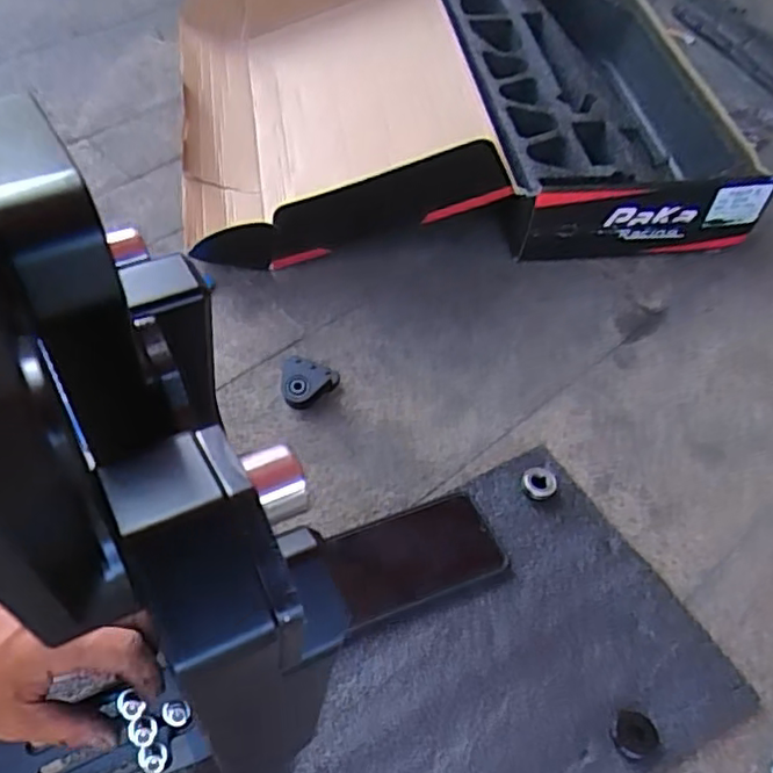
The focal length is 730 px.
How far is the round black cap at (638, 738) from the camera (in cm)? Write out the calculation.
Endpoints: (635, 709), (635, 762)
Actual size ≈ 3.6 cm
Size in pixels = 762 − 709 = 53 px
Depth = focal length × actual size / size in pixels = 730 × 3.6 / 53 = 49.6 cm
